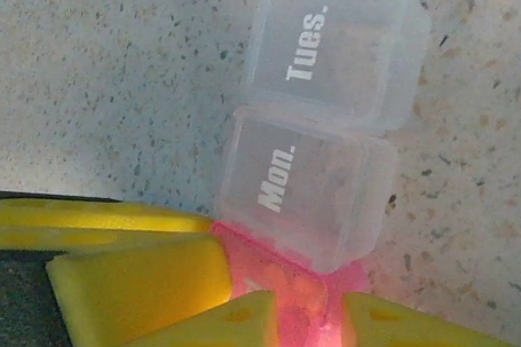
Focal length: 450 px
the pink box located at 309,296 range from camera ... 8.9 centimeters
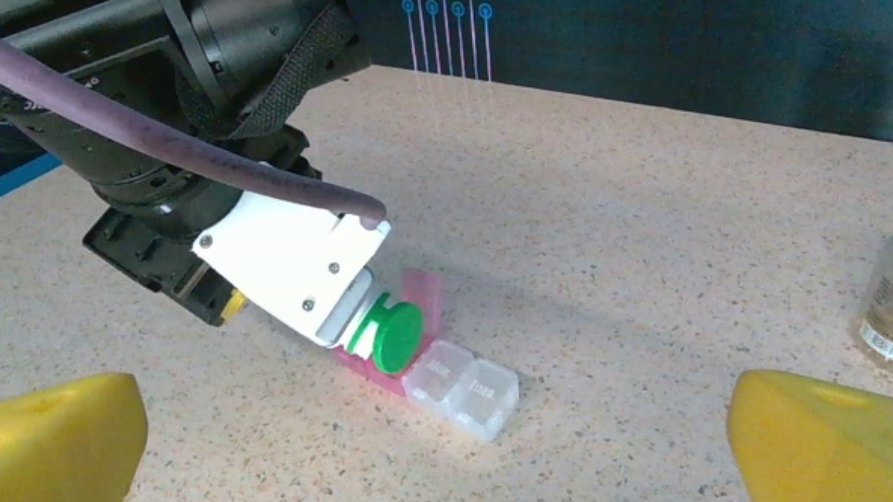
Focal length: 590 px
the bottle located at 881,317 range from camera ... 31.2 centimeters
